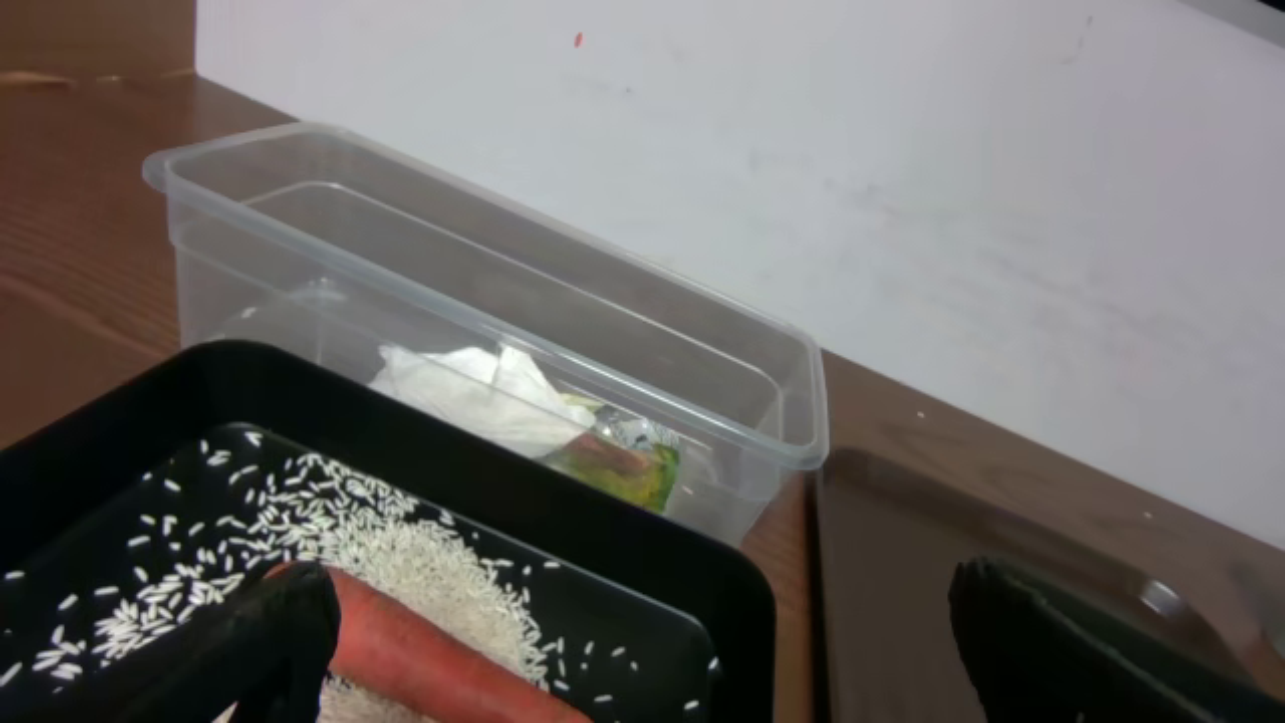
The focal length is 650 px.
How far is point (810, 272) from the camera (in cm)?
59.1
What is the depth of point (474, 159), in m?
0.605
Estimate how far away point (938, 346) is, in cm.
60.1
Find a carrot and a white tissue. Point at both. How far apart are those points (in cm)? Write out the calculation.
Carrot: at (398, 655), depth: about 21.3 cm
White tissue: at (488, 392), depth: about 30.6 cm
Gap in the image plane: about 8.2 cm
Depth gap = 30.6 - 21.3 = 9.3 cm
Distance = sqrt(gap in the image plane^2 + depth gap^2) = sqrt(8.2^2 + 9.3^2) = 12.4 cm
